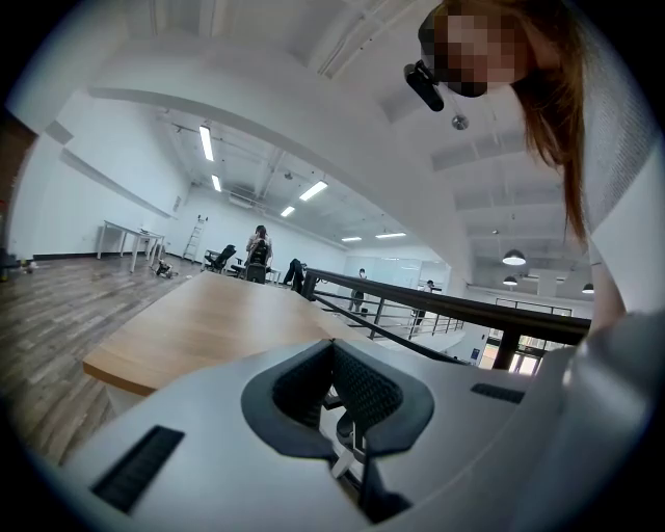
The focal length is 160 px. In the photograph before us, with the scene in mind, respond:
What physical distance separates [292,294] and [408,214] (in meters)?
2.346

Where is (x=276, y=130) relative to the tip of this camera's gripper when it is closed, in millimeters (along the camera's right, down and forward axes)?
(-576, -1426, 1164)

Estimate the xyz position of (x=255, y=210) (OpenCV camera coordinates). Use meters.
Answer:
(-3.119, -2.164, 5.799)

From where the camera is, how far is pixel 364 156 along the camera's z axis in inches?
73.33

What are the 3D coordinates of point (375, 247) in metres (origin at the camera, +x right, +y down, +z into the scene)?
(1.819, -0.672, 6.426)

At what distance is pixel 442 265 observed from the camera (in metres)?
5.115

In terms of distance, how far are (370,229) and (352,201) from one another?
174.0 centimetres

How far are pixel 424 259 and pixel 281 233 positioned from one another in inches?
224.41

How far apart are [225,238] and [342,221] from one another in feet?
15.757

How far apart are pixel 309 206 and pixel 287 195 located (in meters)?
0.960

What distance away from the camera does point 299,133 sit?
1394 millimetres

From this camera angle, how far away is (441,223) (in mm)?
3286

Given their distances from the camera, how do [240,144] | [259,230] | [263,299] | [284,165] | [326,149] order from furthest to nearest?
[284,165], [240,144], [259,230], [326,149], [263,299]

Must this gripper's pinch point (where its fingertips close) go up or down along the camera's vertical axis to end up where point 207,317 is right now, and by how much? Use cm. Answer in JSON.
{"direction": "down", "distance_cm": 12.8}

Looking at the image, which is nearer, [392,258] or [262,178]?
[262,178]

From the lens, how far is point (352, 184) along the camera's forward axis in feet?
6.452

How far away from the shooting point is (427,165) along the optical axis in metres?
2.733

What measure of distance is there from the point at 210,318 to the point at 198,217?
670.9 cm

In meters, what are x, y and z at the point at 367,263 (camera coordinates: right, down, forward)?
(1.430, -0.016, 6.302)

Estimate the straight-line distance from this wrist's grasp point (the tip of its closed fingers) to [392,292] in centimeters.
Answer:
72.4

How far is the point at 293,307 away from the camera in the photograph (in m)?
0.941

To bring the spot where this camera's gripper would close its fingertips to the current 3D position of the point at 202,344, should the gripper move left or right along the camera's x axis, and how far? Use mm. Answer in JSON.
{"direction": "left", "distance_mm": 327}

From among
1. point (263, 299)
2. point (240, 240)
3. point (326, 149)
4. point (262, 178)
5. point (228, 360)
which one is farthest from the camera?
point (240, 240)

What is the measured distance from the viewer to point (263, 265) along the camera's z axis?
2.481 m

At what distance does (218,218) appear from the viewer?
5204mm

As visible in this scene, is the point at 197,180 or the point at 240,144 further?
the point at 197,180

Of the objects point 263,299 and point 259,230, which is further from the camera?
point 259,230
